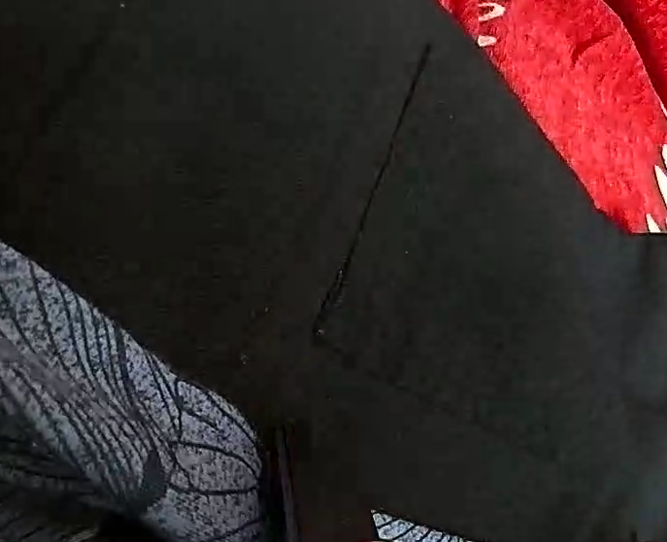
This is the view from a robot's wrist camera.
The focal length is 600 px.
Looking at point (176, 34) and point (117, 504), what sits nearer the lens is point (117, 504).
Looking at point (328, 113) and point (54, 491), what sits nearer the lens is point (54, 491).
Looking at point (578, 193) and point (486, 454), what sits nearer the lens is point (486, 454).
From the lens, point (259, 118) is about 13.2 cm away.
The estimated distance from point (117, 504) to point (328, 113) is 10.4 cm.
